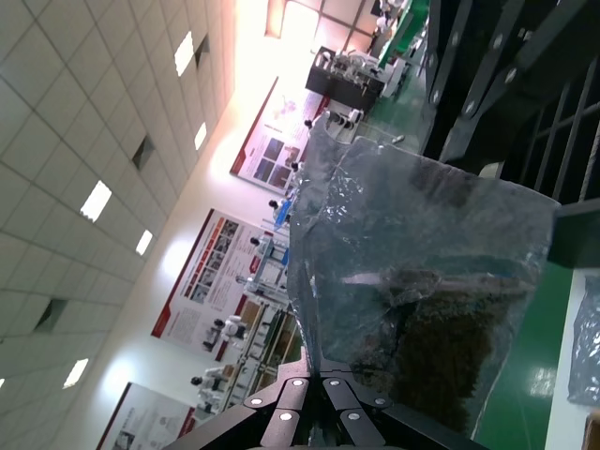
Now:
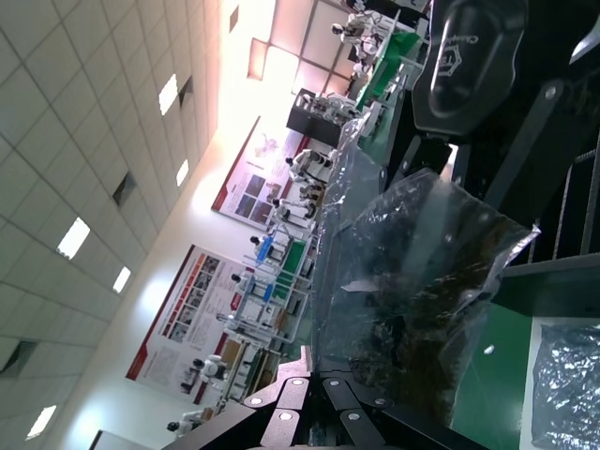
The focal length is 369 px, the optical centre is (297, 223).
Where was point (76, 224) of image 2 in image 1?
[98, 187]
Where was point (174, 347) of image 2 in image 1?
[196, 308]
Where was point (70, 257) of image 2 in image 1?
[94, 219]
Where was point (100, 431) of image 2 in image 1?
[130, 383]
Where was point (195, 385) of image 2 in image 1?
[216, 344]
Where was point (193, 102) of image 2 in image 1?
[210, 62]
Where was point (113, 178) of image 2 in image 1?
[132, 141]
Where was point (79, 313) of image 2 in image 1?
[104, 274]
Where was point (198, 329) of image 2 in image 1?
[218, 291]
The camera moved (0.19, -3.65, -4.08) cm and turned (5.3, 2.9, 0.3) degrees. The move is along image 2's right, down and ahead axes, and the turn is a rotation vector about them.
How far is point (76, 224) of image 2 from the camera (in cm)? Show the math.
Match in image 1: (98, 187)
Lens distortion: small
Without the rotation = (98, 187) rotated by (-5.3, -2.9, -0.3) degrees = (74, 222)
Shift in x = 74 - 76 = -2 px, too small to triangulate
Estimated depth ≈ 512.7 cm
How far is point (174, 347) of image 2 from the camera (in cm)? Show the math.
Match in image 1: (196, 308)
Lens distortion: small
Without the rotation = (196, 308) rotated by (-5.3, -2.9, -0.3) degrees = (173, 347)
Shift in x = 173 - 174 = -1 px, too small to triangulate
Estimated depth ≈ 750.8 cm
